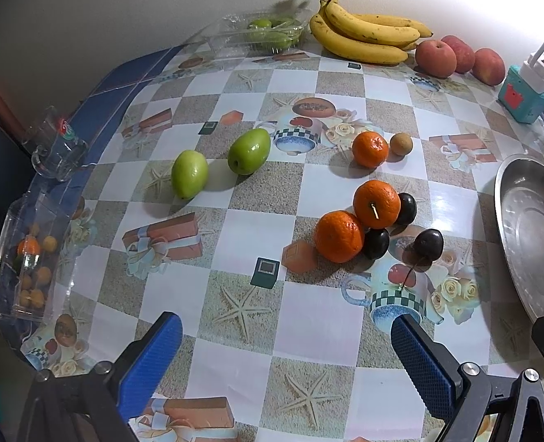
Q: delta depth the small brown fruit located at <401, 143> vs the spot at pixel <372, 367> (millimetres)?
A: roughly 67 mm
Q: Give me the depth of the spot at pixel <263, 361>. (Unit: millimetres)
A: roughly 174 mm
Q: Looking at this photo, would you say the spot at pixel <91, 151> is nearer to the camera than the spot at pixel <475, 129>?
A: no
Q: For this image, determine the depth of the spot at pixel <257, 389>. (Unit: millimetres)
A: roughly 164 mm
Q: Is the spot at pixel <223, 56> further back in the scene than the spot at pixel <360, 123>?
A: yes
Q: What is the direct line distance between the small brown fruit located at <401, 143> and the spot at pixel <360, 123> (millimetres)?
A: roughly 64 mm
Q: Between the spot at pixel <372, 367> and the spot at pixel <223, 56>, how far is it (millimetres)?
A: roughly 516 mm
